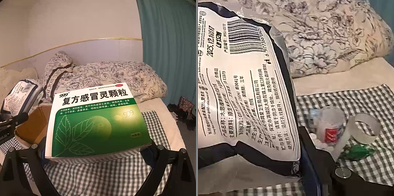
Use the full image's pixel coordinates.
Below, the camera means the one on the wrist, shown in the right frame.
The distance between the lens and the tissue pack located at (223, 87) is ten centimetres.
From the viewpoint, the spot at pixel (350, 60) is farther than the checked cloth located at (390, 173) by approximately thirty-two centimetres.
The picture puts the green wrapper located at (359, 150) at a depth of forty-eight centimetres.
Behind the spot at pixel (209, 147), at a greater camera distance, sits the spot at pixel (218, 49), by three centimetres.
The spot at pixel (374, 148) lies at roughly fifty-one centimetres from the camera.
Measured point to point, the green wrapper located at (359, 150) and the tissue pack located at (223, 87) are forty-four centimetres apart.
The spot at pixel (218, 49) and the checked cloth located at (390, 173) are forty-eight centimetres apart.
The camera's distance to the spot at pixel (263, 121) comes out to ten centimetres.
